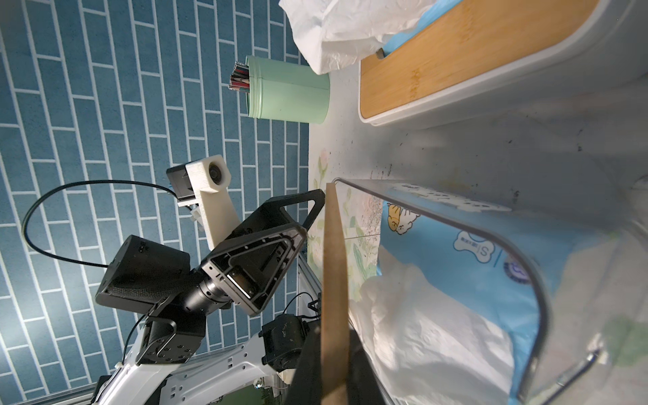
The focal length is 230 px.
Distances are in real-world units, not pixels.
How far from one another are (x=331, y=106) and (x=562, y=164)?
38.7cm

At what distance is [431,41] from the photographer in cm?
15.2

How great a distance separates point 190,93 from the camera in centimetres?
54.2

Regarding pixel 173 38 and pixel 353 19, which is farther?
pixel 173 38

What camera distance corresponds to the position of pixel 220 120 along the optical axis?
0.580 metres

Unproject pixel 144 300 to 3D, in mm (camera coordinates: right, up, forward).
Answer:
(-193, -89, 239)

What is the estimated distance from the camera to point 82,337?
1.857 feet

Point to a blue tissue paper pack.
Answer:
(474, 245)

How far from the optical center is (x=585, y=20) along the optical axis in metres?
0.086

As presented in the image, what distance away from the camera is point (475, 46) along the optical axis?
4.91 inches

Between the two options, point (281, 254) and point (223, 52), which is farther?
point (223, 52)

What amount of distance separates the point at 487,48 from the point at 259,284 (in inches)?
8.52

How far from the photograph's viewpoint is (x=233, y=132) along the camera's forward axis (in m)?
0.598

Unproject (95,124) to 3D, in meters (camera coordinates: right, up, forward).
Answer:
(-0.497, 0.170, 0.487)

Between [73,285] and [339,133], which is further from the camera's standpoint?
[73,285]

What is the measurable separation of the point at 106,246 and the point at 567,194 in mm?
793

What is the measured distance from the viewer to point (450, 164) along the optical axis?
22.2 centimetres

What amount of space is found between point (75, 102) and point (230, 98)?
0.299 meters
